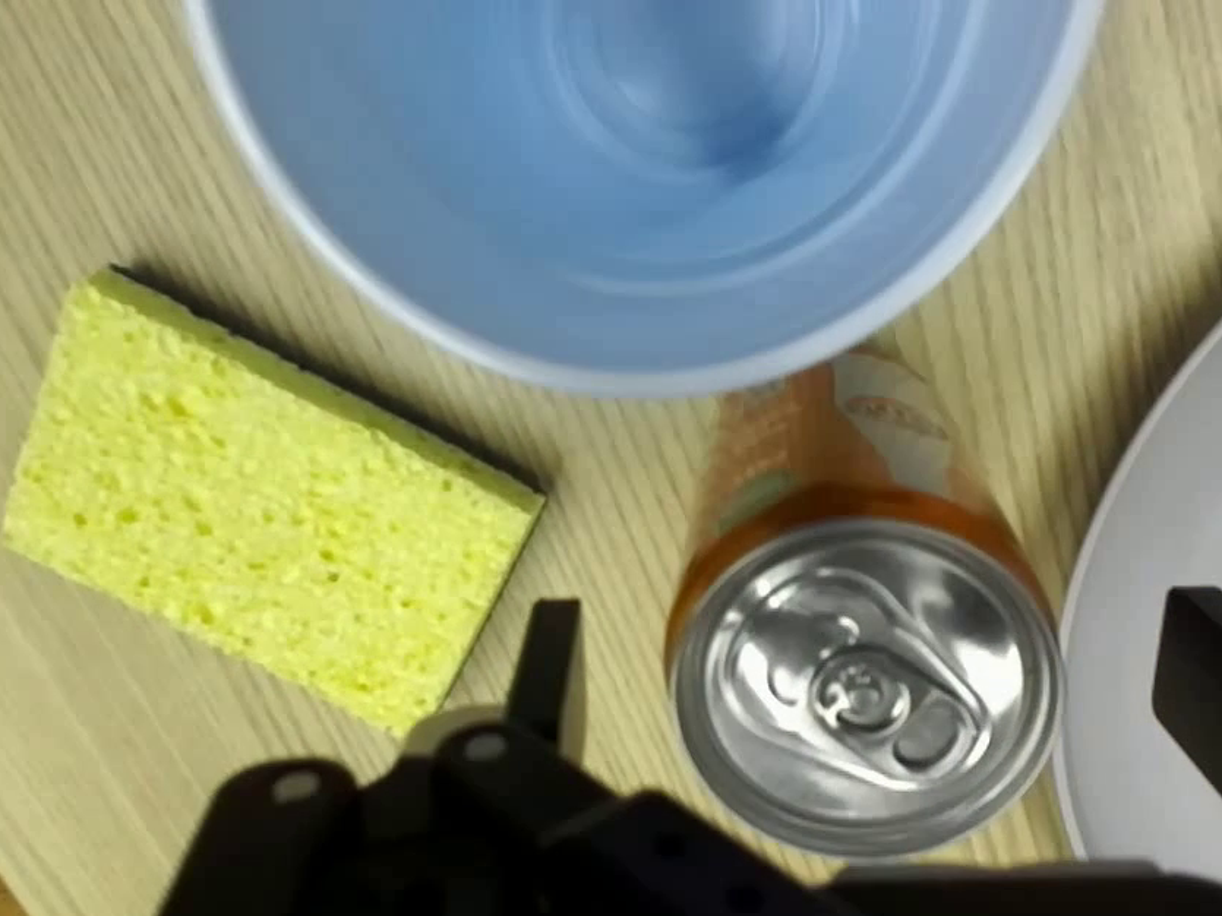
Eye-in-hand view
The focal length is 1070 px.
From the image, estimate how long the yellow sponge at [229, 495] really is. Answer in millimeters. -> 109 millimeters
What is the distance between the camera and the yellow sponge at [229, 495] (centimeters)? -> 24.1 centimeters
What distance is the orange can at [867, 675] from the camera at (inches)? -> 5.7 inches
